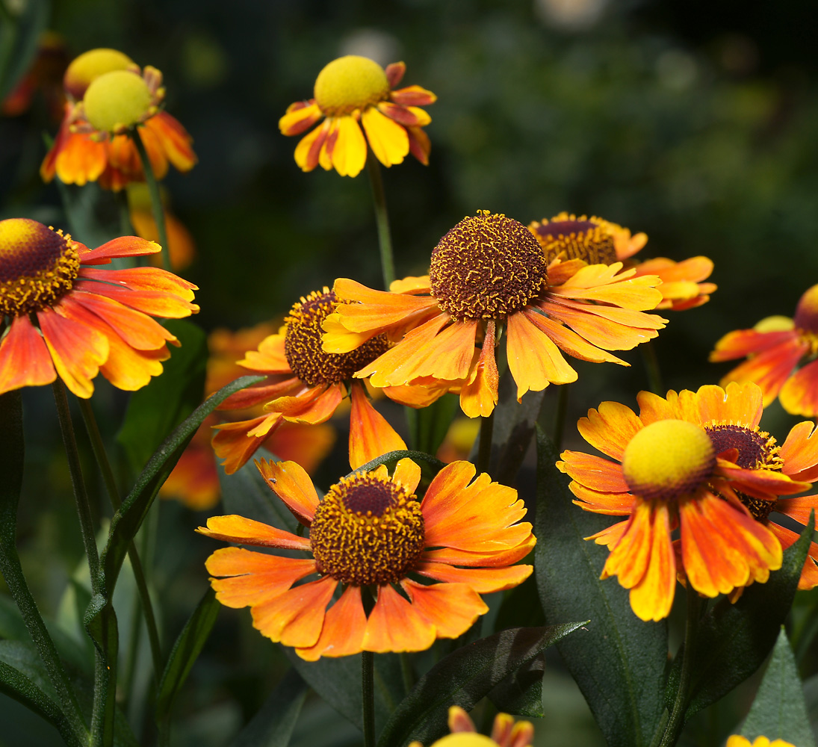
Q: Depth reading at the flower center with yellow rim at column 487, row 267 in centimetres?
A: 21.5 centimeters
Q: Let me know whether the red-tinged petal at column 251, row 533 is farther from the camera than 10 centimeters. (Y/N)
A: Y
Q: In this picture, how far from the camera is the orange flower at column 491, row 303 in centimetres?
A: 21.7 centimeters
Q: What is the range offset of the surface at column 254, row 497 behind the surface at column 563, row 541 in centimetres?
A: 3.8 centimeters
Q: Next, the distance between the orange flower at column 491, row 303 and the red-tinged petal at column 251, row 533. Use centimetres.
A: 5.5 centimeters
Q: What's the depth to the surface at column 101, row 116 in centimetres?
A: 25.6 centimeters
